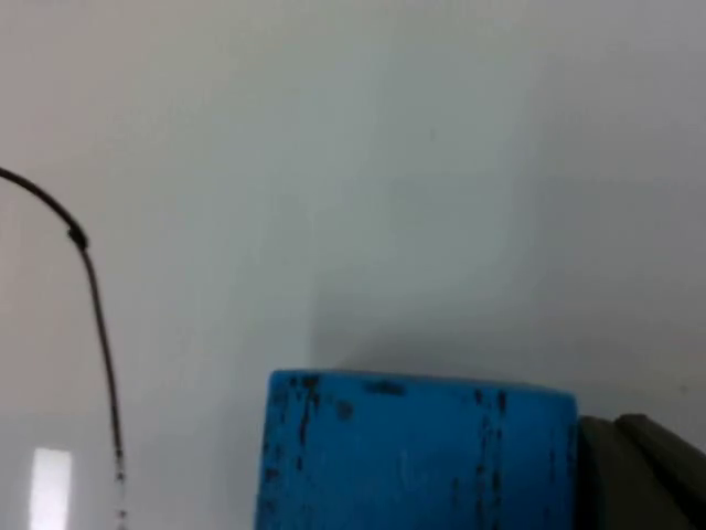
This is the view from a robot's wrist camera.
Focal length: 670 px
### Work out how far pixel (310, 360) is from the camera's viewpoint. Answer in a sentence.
Along the camera's viewing axis, pixel (310, 360) is 17.0 cm out.

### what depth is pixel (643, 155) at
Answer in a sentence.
The photo places pixel (643, 155) at a depth of 16.4 cm.

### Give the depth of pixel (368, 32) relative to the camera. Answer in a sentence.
Pixel (368, 32) lies at roughly 18.2 cm from the camera.

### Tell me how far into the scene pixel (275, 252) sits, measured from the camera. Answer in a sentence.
Pixel (275, 252) appears at a camera distance of 17.6 cm.

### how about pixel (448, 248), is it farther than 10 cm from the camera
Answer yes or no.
yes

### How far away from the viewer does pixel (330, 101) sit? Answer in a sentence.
The z-distance from the camera to pixel (330, 101) is 18.1 cm.

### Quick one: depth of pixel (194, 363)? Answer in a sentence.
The depth of pixel (194, 363) is 17.5 cm.

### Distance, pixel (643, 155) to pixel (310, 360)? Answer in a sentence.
The distance from pixel (643, 155) to pixel (310, 360) is 9.6 cm.

